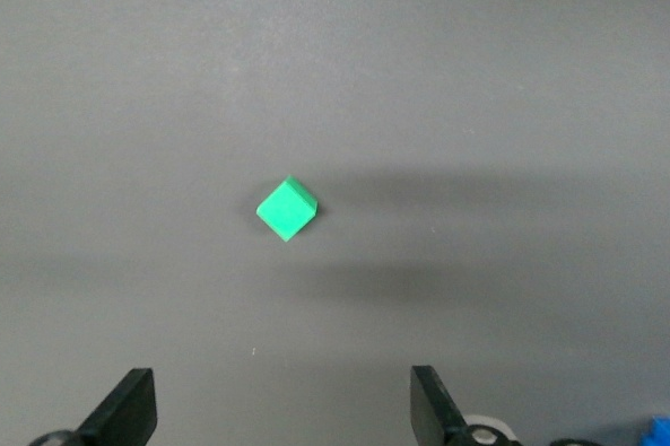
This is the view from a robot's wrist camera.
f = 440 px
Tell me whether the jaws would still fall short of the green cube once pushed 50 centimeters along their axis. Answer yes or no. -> no
